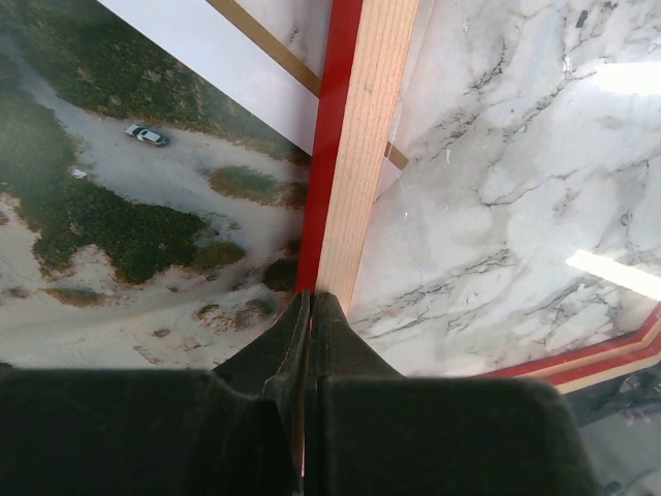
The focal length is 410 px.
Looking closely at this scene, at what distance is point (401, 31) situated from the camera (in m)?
0.108

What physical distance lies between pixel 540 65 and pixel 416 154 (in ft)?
0.192

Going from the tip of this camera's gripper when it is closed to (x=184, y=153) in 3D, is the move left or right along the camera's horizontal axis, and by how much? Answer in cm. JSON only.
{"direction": "left", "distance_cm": 3.8}

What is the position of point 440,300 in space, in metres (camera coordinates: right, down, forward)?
(0.057, 0.025, 0.214)

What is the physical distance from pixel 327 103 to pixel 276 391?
8.9cm

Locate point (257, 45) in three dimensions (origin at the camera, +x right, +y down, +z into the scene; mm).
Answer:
(-21, -57, 110)

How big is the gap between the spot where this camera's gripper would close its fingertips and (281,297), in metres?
0.023

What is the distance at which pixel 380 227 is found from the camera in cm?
17.1

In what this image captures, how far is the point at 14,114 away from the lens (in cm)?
9.9

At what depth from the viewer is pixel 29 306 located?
5.04 inches

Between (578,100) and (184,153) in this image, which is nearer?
(184,153)

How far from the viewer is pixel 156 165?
0.388 feet

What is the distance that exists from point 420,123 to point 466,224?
6.0cm

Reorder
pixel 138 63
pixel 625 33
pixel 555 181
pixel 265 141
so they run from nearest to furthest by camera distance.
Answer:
pixel 138 63 → pixel 265 141 → pixel 625 33 → pixel 555 181

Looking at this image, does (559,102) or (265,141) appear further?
(559,102)

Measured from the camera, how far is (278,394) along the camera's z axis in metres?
0.061

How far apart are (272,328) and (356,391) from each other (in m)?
0.075

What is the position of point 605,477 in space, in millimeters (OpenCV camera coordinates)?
(347, 286, 509)

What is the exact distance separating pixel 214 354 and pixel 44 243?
0.253 ft

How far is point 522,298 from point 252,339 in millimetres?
165

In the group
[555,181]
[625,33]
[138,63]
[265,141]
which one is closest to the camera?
[138,63]

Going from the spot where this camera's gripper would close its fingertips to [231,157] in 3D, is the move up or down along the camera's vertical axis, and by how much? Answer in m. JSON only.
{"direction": "up", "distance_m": 0.048}

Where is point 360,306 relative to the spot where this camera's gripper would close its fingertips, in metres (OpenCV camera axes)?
(0.020, 0.007, 0.045)

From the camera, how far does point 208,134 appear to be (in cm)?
11.9

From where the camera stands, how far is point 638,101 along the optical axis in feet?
0.606

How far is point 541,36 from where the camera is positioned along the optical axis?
0.147 meters

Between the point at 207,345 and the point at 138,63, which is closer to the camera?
the point at 138,63
